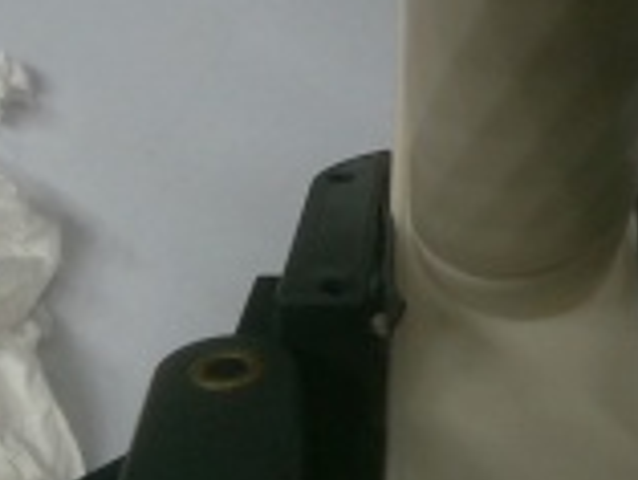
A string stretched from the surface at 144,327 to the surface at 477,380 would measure 5 inches.
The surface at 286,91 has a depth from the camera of 9 inches.
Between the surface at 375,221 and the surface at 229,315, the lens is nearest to the surface at 375,221.
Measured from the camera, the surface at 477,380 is 3 inches away.
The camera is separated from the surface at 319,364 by 3 inches.
